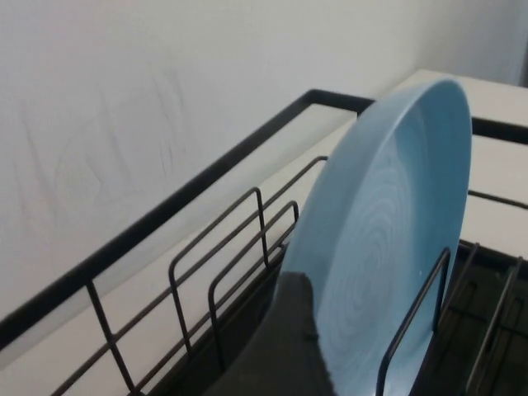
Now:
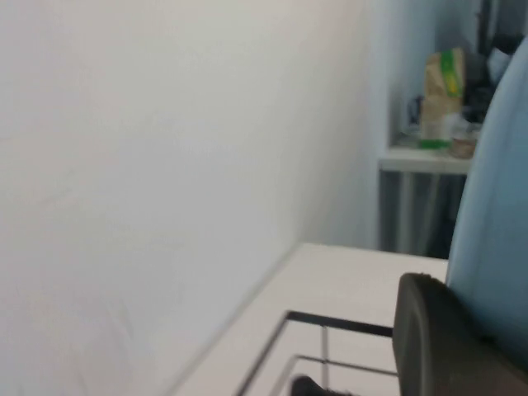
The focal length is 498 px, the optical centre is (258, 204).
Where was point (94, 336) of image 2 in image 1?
[100, 66]
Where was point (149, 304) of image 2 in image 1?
[185, 55]
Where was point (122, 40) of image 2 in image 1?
out of view
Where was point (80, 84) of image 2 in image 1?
out of view
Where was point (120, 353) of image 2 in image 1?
[141, 106]
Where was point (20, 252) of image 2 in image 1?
out of view
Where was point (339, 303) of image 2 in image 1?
hidden
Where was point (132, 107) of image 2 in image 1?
out of view
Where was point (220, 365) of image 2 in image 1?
[279, 172]
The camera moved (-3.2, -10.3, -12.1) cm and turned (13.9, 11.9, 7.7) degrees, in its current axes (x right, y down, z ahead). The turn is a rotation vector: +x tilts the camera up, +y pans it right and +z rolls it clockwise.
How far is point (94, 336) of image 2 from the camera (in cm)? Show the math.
Match in image 1: (100, 66)
Lens distortion: small
With the camera's turn undone = (100, 66) rotated by (-13.9, -11.9, -7.7) degrees = (-27, 214)
Parallax in y = 214 - 336 = -122 px
Pixels from centre = 214 - 204 = 10 px
Depth = (focal length · move down - pixels from centre · move ahead) / parallax = (498 · (-10.3) - 10 · (-12.1)) / (-122) = (-5129.4 - (-121)) / (-122) = -5008.4 / (-122) = 41.1 cm
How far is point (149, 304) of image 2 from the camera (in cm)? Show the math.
Match in image 1: (185, 55)
Lens distortion: small
With the camera's turn undone = (185, 55) rotated by (-13.9, -11.9, -7.7) degrees = (68, 194)
Parallax in y = 194 - 304 = -110 px
Pixels from centre = 194 - 204 = -10 px
Depth = (focal length · move down - pixels from centre · move ahead) / parallax = (498 · (-10.3) - (-10) · (-12.1)) / (-110) = (-5129.4 - 121) / (-110) = -5250.4 / (-110) = 47.7 cm
